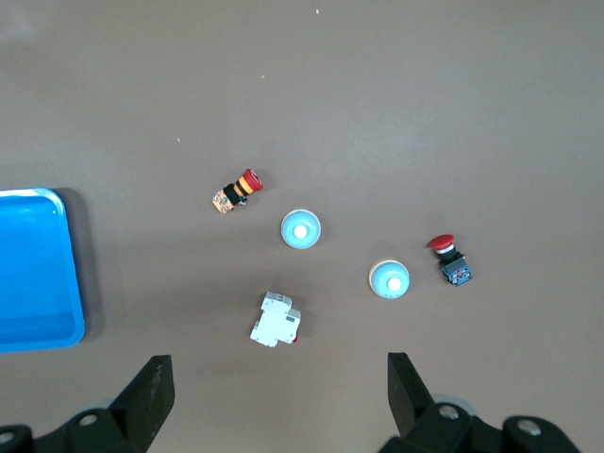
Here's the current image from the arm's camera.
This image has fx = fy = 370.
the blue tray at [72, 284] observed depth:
58.2 centimeters
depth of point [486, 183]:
58.2 centimeters
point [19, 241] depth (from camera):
60.3 centimeters
